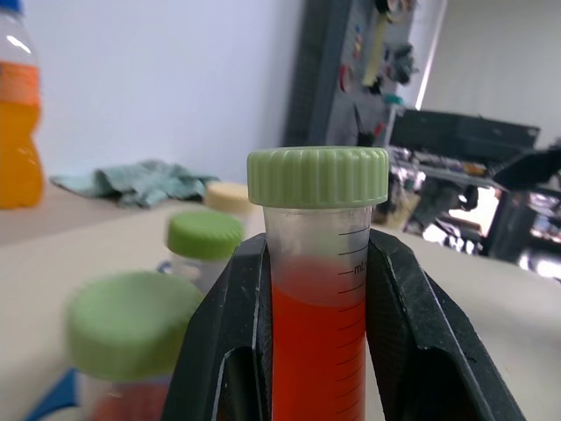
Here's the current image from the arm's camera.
the camera and pixel (x=101, y=199) less than 400 mm apart? (Y/N)
N
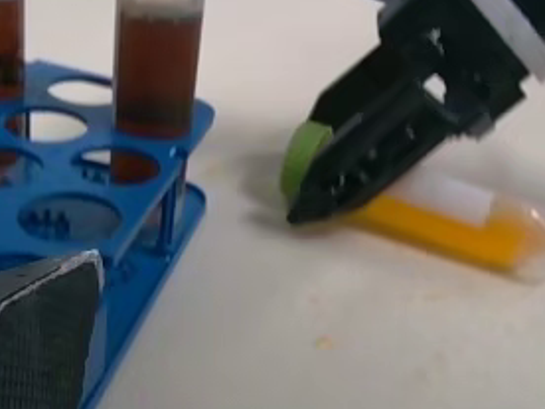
the camera and pixel (x=62, y=186) less than 90 mm apart? (Y/N)
N
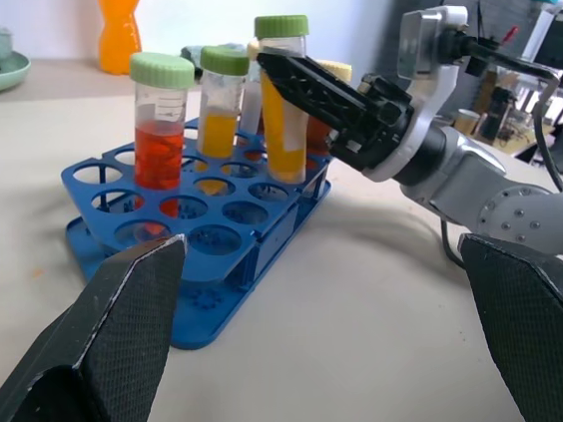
the camera and pixel (x=145, y=380) less than 30 mm apart? (Y/N)
N
